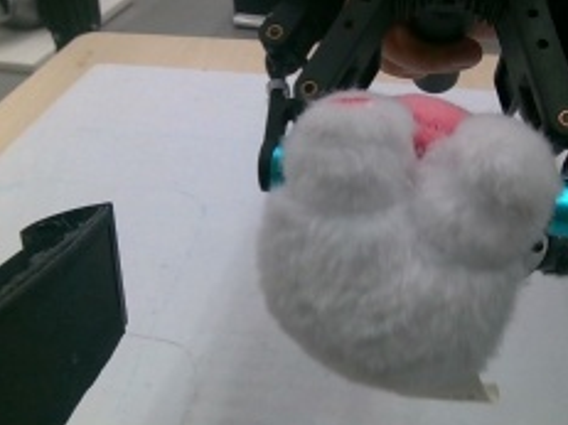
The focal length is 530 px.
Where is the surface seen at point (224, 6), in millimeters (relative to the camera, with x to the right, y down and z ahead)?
(-267, -951, 2440)

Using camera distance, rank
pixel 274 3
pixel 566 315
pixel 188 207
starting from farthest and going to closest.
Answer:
1. pixel 274 3
2. pixel 188 207
3. pixel 566 315

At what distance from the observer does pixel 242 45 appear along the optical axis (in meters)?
0.658

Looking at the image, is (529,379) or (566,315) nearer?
(529,379)

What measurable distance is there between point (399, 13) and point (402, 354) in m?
0.122

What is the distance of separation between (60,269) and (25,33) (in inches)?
95.64

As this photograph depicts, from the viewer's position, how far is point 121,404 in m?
0.295

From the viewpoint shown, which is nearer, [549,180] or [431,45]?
[549,180]

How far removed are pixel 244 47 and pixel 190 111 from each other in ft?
0.580

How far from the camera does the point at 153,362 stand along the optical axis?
1.027 feet

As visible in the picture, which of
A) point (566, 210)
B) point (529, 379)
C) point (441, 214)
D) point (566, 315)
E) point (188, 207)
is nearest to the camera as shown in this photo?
point (441, 214)

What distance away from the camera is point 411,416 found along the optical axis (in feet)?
0.912

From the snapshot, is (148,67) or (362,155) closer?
(362,155)

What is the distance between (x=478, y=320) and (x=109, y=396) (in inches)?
10.25

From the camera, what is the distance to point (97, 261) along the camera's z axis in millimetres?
84

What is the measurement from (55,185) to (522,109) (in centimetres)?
37.9

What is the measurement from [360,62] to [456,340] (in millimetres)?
107

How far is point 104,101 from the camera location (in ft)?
1.749

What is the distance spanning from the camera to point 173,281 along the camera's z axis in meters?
0.357

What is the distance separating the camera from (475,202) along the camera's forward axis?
0.081 meters

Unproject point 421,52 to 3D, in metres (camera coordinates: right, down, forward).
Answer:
(0.053, -0.061, 0.200)

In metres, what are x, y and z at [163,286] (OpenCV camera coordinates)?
(-0.077, 0.048, 0.354)

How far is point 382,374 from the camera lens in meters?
0.088
